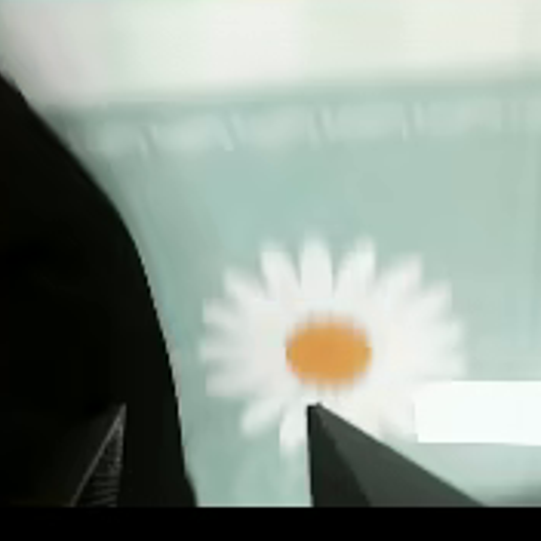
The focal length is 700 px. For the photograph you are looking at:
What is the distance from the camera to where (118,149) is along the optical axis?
313mm

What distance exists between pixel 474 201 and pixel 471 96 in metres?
0.044

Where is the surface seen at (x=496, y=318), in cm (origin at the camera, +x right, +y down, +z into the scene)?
(10.4, 2.2, 33.6)

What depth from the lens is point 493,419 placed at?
36.0 cm

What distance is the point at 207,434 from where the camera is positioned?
37.2 cm

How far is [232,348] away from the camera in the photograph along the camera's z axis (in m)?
0.353

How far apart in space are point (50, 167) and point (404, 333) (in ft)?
0.597

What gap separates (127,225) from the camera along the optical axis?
12.92 inches

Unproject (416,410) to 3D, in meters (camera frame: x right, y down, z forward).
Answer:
(0.073, 0.071, 0.362)

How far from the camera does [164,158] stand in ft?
1.032

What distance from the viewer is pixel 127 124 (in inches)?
12.16

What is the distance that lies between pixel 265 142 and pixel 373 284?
83mm

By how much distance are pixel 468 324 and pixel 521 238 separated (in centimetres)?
4.6

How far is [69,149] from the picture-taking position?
31.1 cm

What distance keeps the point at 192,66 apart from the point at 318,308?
0.414ft

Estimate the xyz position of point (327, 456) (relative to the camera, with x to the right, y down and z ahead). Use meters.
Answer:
(0.014, 0.046, 0.173)

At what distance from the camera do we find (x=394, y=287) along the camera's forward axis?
0.332m

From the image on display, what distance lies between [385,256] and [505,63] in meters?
0.093
